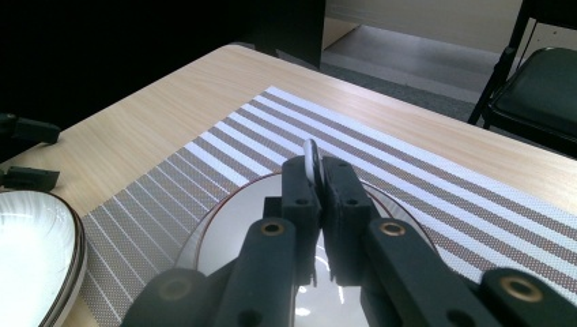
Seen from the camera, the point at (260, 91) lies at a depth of 40.5 cm.
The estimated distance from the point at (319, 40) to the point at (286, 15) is 18.5 cm.
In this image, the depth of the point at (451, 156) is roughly 29.4 cm.
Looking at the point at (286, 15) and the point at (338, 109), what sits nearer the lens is the point at (338, 109).
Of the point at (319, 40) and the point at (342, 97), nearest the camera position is the point at (342, 97).
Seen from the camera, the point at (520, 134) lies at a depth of 69.5 cm.
